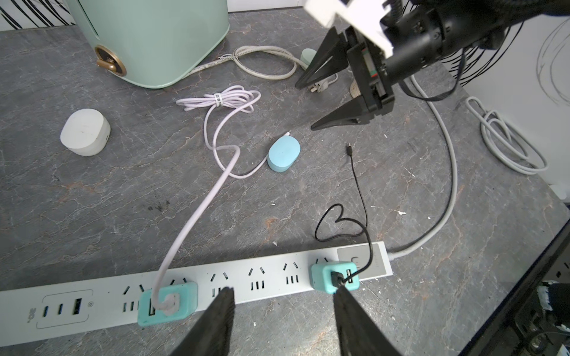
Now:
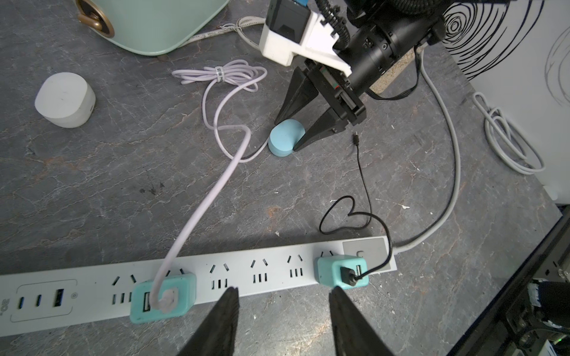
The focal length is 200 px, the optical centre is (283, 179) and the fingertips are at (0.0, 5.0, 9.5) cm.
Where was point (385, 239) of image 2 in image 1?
[380, 245]
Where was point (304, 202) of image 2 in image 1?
[300, 212]
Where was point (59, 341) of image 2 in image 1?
[76, 348]
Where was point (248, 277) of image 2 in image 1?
[246, 285]
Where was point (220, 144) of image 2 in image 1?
[218, 162]
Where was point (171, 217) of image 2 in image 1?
[176, 231]
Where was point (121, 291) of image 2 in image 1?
[131, 299]
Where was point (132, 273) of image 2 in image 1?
[141, 283]
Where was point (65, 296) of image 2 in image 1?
[83, 305]
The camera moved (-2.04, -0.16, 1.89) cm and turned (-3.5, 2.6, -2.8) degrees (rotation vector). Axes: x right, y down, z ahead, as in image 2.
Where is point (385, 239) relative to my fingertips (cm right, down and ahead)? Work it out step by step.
Match in image 1: (380, 245)
Lens distortion: small
Corrected for the turn = (380, 245) rotated by (3.5, -2.6, 2.8) degrees = (364, 235)
Disparity in x = 364 - 385 = -21 px
Pixels from centre = 364 - 283 = 81 px
Depth = (focal length · move right - pixels from centre · move ahead) / disparity = (200 · (-2.04) - 81 · 1.89) / (-21) = (-408 - 153.09) / (-21) = -561.09 / (-21) = 26.7 cm
Right of the camera ≈ 13.6 cm
Down from the camera ≈ 7.5 cm
From the fingertips = (right, down, depth) - fingertips = (13.6, 7.5, 26.7) - (0.0, 5.0, 9.5) = (13.6, 2.5, 17.2) cm
If I closed now, would that point be between the fingertips? no
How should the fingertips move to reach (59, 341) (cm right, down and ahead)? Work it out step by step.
Match in image 1: (76, 348)
Lens distortion: small
Corrected for the turn = (76, 348) rotated by (3.5, -2.6, 2.8) degrees = (59, 325)
Disparity in y = 325 - 341 = -16 px
Pixels from centre = 325 - 179 = 146 px
Depth = (focal length · move down - pixels from centre · move ahead) / disparity = (200 · (-0.16) - 146 · 1.89) / (-16) = (-32 - 275.94) / (-16) = -307.94 / (-16) = 19.2 cm
Right of the camera ≈ -21.7 cm
Down from the camera ≈ 14.6 cm
From the fingertips = (right, down, depth) - fingertips = (-21.7, 14.6, 19.2) - (0.0, 5.0, 9.5) = (-21.7, 9.6, 9.7) cm
If I closed now, would that point be between the fingertips? no
